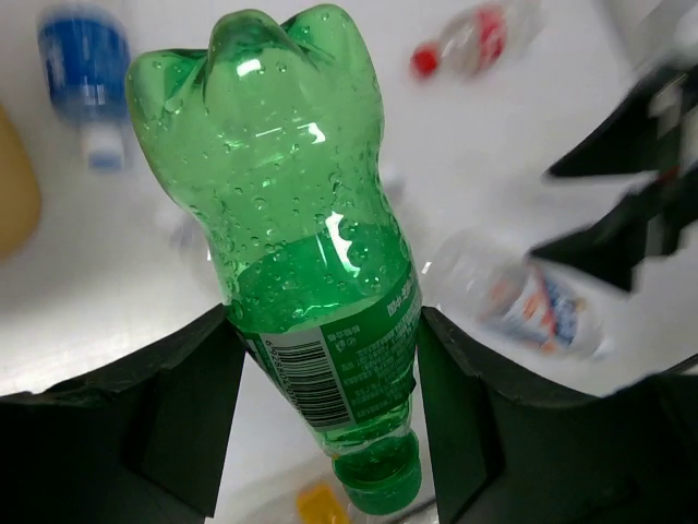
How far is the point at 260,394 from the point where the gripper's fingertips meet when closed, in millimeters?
240

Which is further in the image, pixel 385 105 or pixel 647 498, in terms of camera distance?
pixel 385 105

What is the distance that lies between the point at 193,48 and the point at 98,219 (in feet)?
0.647

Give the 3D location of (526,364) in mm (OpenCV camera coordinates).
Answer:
(183, 101, 440)

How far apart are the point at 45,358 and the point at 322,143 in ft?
1.081

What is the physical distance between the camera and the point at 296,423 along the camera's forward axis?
0.365 metres

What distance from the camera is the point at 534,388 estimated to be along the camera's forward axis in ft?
0.251

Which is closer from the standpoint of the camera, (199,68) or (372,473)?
(199,68)

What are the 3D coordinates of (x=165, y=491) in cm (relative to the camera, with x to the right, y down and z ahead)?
(-3.6, 4.4, 8.3)

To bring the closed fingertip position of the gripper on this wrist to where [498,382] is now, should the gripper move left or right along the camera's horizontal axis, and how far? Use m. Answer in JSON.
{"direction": "right", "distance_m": 0.034}

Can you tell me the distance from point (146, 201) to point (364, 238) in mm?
315

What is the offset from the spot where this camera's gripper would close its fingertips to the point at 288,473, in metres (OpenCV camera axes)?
(-0.044, 0.155, 0.205)

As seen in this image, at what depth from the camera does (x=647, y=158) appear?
31.7 cm

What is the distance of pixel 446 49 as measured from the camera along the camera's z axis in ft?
1.590

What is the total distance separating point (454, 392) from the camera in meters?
0.096

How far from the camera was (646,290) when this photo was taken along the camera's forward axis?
0.507m

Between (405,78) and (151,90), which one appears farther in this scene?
(405,78)

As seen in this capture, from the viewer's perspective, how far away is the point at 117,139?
1.108 ft

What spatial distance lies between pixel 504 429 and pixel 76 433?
2.38 inches

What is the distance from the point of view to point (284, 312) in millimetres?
109

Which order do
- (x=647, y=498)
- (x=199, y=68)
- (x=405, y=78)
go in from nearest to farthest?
(x=647, y=498)
(x=199, y=68)
(x=405, y=78)

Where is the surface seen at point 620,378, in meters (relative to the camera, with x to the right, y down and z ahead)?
(0.301, 0.124, 0.471)

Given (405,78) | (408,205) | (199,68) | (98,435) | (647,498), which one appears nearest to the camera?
(647,498)

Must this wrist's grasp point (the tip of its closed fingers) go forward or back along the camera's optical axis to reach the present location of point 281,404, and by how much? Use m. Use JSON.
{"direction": "forward", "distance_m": 0.215}

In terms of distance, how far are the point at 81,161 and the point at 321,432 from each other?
341 mm

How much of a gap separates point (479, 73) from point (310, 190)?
477 mm

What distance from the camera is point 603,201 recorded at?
516 mm
